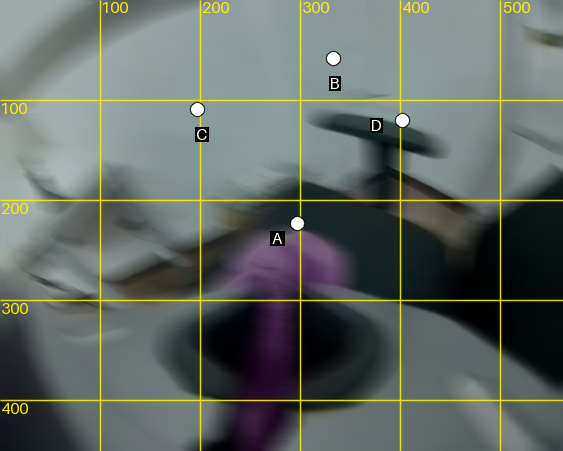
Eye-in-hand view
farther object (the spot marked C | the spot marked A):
the spot marked C
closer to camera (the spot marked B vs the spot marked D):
the spot marked B
